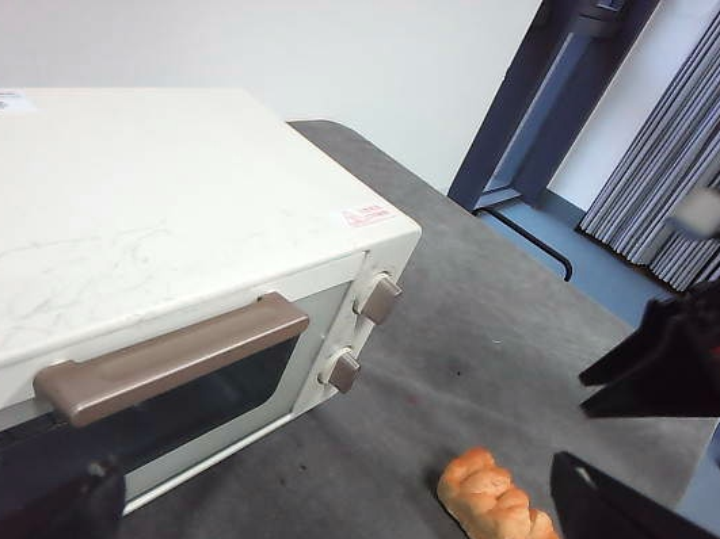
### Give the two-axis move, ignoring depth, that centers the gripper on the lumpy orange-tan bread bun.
right by 13.1 cm, down by 24.2 cm

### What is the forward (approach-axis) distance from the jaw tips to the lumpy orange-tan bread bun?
27.9 cm

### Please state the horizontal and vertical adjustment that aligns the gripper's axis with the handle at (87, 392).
left by 9.9 cm, down by 3.8 cm

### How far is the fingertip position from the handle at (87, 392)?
15.4 cm

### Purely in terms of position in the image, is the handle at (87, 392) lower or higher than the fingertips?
higher

